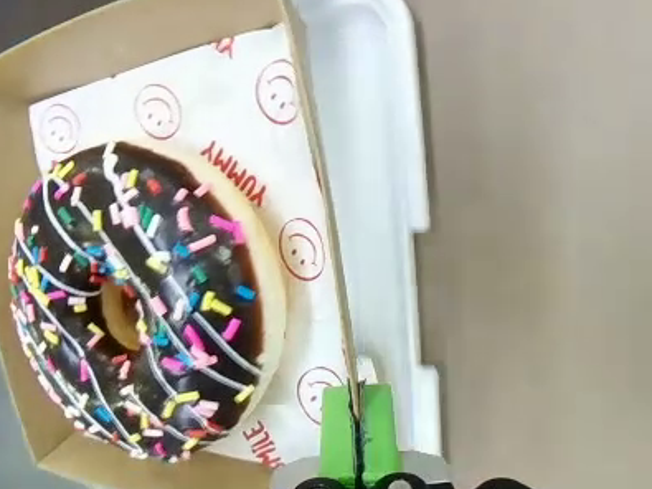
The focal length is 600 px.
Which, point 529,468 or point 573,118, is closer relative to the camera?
point 573,118

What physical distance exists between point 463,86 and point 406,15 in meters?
0.063

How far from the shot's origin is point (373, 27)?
16.25 inches

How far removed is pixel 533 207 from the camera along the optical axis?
390 mm

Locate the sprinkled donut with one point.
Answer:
(141, 301)

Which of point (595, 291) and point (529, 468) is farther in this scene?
point (529, 468)

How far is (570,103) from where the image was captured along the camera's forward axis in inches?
14.46

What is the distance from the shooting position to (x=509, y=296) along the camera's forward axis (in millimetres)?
407

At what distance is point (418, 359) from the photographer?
42.3 cm

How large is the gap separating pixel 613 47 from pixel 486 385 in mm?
257

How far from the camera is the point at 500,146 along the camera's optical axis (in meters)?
0.394

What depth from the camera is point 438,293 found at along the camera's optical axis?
1.418 feet

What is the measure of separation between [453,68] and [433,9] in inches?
1.83

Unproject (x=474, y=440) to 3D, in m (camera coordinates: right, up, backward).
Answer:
(0.114, -0.151, -0.436)

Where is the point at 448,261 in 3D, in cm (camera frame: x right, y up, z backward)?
(8.8, -1.3, -42.5)

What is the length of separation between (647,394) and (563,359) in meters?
0.068

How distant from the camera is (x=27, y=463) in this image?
242.8 cm
